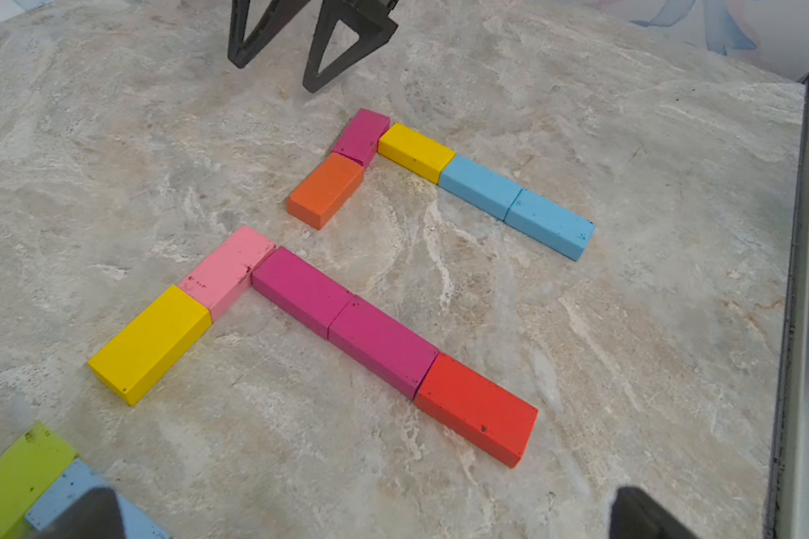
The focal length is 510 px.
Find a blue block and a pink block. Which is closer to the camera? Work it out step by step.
Blue block: at (538, 216), depth ≈ 37.2 cm
Pink block: at (218, 282), depth ≈ 31.2 cm
Compare the depths: 31.2 < 37.2
Closer: pink block
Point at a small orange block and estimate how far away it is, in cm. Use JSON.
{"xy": [334, 181], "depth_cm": 37.9}
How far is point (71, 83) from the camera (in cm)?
45.1
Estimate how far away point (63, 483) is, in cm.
23.6
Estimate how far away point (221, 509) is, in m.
0.247
